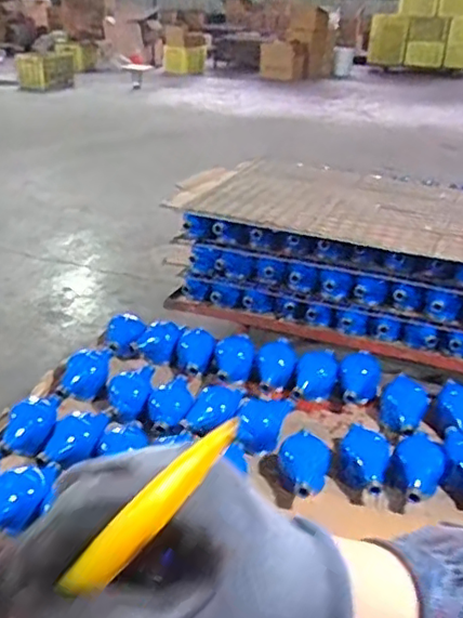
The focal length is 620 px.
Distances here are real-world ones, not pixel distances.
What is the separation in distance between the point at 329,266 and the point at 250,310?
0.953 ft

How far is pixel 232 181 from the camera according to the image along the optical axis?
201.7cm

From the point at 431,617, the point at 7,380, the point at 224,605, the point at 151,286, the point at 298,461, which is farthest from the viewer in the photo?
the point at 151,286

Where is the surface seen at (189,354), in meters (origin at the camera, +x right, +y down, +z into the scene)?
(-0.098, 0.107, 1.466)

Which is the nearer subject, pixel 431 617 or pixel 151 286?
pixel 431 617

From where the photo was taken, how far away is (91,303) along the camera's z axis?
225.6cm

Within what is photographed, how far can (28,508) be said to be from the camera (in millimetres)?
976

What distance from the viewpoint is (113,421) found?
125.2 cm

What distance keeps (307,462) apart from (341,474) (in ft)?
0.32

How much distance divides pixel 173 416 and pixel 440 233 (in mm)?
875

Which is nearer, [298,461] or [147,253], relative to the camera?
[298,461]

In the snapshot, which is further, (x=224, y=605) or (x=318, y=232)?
(x=318, y=232)

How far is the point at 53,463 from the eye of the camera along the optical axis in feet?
3.58

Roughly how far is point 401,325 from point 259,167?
0.83m

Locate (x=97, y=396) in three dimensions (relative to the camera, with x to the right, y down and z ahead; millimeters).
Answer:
(-291, 191, 1349)

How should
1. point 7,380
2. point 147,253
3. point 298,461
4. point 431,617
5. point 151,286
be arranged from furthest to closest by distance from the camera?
point 147,253 > point 151,286 > point 7,380 > point 298,461 > point 431,617

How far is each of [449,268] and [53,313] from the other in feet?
4.32

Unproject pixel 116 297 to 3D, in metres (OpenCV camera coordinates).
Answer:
(-0.428, -0.044, 2.303)

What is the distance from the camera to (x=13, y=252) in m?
2.67

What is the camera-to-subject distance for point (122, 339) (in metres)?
1.47

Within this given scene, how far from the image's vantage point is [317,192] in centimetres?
185.7

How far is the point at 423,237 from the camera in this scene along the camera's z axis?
5.247ft

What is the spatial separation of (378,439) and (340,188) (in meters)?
0.95
